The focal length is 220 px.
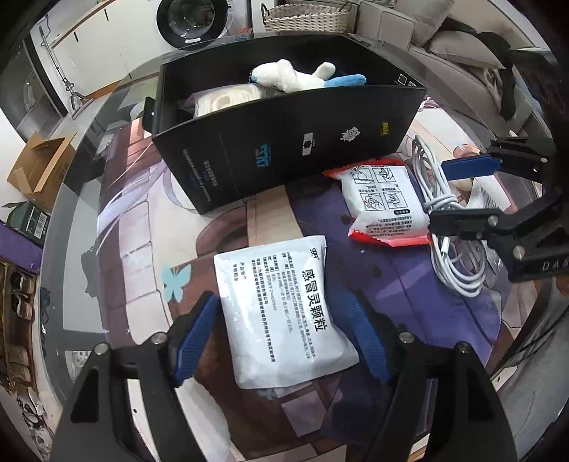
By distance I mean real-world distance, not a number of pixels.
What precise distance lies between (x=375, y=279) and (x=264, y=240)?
0.240ft

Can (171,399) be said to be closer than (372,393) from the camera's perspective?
Yes

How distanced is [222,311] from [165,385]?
0.224ft

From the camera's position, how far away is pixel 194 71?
0.13 meters

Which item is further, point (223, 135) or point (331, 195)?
point (331, 195)

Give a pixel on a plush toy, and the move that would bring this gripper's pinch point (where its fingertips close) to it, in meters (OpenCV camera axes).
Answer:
(295,76), offset (0.010, -0.153, 0.001)

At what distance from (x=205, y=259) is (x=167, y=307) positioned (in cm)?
4.0

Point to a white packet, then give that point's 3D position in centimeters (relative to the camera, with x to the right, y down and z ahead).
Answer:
(281, 316), at (-0.1, 4.2, 10.9)

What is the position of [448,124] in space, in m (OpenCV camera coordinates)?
(0.218, -0.148, 0.198)

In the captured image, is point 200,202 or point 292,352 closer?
point 292,352

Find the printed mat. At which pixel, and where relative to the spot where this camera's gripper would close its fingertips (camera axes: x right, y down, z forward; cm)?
(149, 227), offset (-9.7, -4.1, 0.8)

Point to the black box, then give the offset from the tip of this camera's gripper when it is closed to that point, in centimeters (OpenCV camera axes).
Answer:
(285, 149), offset (0.1, -8.4, -1.2)

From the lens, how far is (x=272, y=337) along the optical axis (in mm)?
105

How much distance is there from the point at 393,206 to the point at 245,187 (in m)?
0.09

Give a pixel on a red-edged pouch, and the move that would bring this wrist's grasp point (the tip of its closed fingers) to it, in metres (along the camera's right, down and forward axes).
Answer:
(384,203), offset (0.060, -0.054, -0.012)

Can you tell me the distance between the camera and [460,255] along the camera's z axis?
0.13m

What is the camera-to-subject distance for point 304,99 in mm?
90

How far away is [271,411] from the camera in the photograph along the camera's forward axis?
0.310 ft

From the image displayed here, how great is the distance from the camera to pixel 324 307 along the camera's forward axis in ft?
0.37

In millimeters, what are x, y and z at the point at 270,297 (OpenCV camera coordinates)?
(-7, 33, 114)

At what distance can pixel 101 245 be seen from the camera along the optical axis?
133 mm

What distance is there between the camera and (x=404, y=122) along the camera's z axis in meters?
0.13
